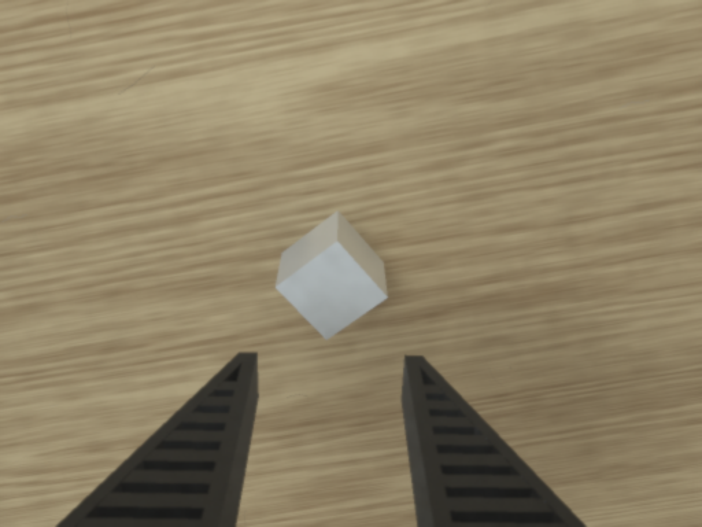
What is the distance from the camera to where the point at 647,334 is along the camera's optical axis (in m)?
0.23

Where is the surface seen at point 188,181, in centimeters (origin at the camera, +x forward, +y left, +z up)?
(20.2, 4.9, 2.5)

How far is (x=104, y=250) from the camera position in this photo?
212 mm

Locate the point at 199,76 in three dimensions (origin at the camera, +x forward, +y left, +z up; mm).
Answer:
(188, 43, 53)

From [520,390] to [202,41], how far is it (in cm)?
15.7

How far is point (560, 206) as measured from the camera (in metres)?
0.21

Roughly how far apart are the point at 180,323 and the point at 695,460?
0.652ft

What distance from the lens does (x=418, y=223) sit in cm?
20.9

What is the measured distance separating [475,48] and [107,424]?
0.18 m

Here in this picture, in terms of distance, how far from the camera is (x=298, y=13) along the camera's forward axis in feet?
0.59

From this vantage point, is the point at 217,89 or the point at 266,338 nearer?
the point at 217,89

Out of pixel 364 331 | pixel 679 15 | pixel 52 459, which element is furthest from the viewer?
pixel 52 459

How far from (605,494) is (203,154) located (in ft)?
0.65

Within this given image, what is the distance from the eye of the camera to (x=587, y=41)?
185mm

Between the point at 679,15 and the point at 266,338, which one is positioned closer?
the point at 679,15

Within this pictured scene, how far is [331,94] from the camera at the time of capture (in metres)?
0.19

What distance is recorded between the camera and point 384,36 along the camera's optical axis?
18.4 centimetres
